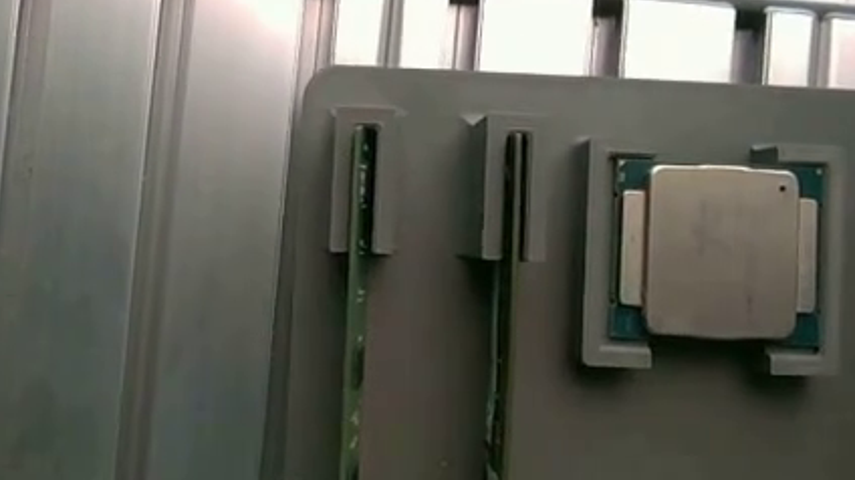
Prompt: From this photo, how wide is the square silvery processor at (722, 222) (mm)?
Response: 38 mm.

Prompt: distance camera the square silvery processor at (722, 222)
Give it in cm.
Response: 19.6 cm.

